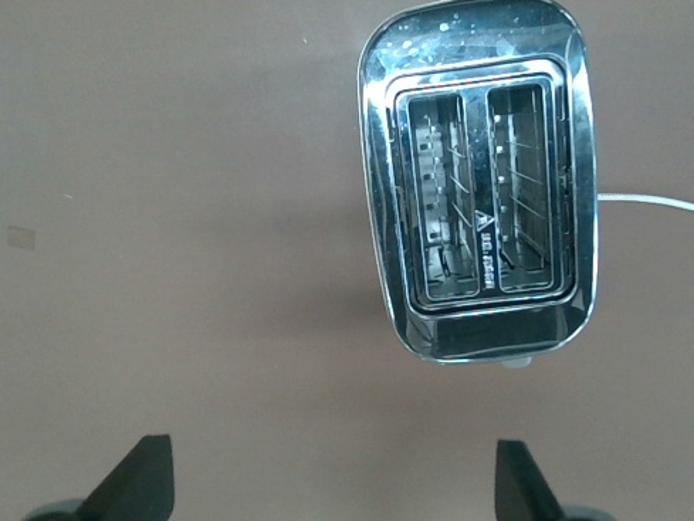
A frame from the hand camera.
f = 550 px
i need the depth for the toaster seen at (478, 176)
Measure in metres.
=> 0.367 metres.
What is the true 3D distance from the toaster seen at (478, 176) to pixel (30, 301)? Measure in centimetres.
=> 51.4 centimetres.
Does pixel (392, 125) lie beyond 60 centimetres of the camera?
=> No.
